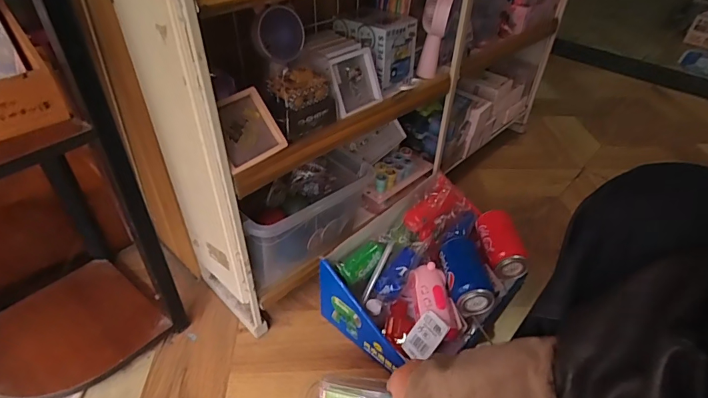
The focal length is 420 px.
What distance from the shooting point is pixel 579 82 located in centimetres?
149.0

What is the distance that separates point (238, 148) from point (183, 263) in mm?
412

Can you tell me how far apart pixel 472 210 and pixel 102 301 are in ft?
2.236

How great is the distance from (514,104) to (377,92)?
1.961 ft

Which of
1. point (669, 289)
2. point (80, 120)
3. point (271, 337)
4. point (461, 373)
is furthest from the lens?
point (271, 337)

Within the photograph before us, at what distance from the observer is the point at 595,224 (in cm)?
35.9

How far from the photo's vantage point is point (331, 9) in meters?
0.702

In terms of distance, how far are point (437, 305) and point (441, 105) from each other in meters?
0.439

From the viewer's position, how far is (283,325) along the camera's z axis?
2.473 ft

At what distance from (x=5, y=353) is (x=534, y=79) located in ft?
4.136

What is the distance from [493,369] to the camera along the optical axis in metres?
0.356

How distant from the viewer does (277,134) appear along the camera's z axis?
55.8cm

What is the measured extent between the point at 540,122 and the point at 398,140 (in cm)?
66.8

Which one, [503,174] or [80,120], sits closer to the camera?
[80,120]

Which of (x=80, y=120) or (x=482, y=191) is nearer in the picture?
(x=80, y=120)

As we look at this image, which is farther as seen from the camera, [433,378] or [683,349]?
[433,378]

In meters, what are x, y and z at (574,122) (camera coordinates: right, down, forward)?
(0.676, -0.234, 1.301)

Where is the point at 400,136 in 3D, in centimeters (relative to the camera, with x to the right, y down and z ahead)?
(9.6, -12.9, 87.7)

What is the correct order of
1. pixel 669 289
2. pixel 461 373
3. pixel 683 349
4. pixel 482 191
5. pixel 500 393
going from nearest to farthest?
pixel 683 349, pixel 669 289, pixel 500 393, pixel 461 373, pixel 482 191

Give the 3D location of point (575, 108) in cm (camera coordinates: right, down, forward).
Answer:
(71.5, -29.3, 136.8)

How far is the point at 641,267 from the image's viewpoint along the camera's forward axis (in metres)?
0.315

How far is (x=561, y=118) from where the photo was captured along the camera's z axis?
4.329 ft

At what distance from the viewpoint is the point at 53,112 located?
0.466m
